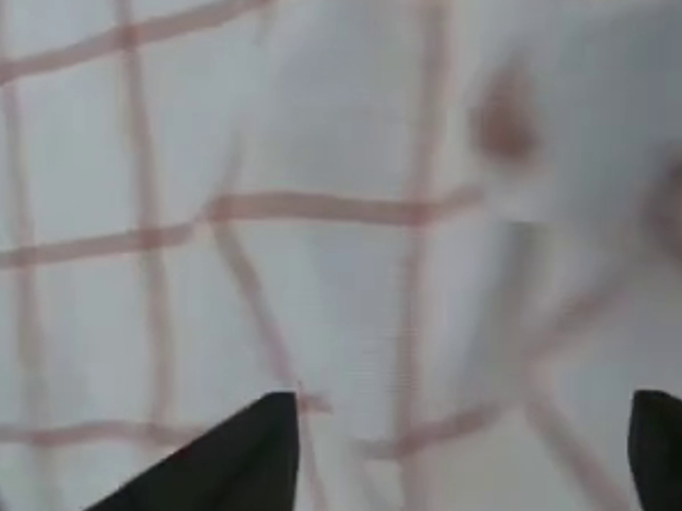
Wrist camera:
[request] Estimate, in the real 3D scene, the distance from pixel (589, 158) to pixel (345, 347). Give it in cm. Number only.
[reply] 8.8
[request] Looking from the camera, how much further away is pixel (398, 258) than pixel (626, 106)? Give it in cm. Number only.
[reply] 2.9
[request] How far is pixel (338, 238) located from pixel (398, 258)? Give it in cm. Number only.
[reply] 1.9
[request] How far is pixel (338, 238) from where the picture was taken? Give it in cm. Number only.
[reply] 21.8
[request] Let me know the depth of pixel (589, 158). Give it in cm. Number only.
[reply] 18.6
